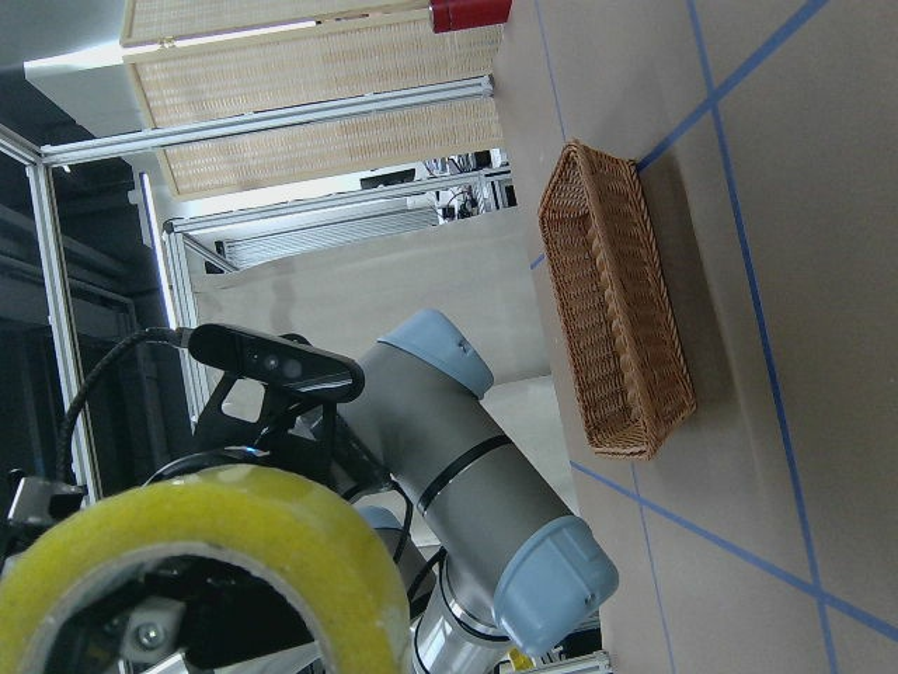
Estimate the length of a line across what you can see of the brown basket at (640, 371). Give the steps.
Actual size ~ 32.7 cm
Edge pixels: (571, 143), (650, 457)
Apparent size = sqrt((650 - 571)**2 + (457 - 143)**2) = 324 px
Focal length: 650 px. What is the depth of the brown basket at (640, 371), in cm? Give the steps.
Depth = focal length * actual size / apparent size = 650 * 32.7 / 324 = 65.6 cm
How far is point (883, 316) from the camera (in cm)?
38.1
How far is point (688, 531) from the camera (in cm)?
73.3
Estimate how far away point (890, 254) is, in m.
0.36
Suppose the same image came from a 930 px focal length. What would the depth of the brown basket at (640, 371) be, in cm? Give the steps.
Depth = focal length * actual size / apparent size = 930 * 32.7 / 324 = 93.9 cm
